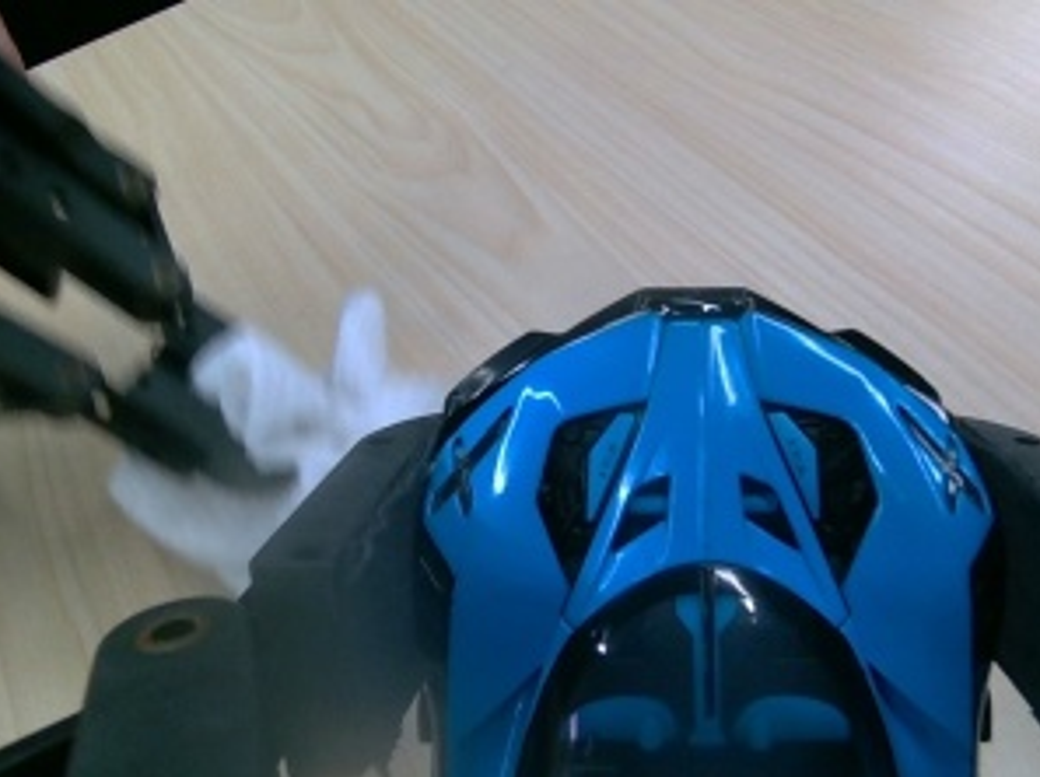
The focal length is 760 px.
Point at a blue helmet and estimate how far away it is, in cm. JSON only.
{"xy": [705, 512], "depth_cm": 7.3}
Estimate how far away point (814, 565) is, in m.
0.073
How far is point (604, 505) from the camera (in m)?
0.075
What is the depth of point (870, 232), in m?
0.244
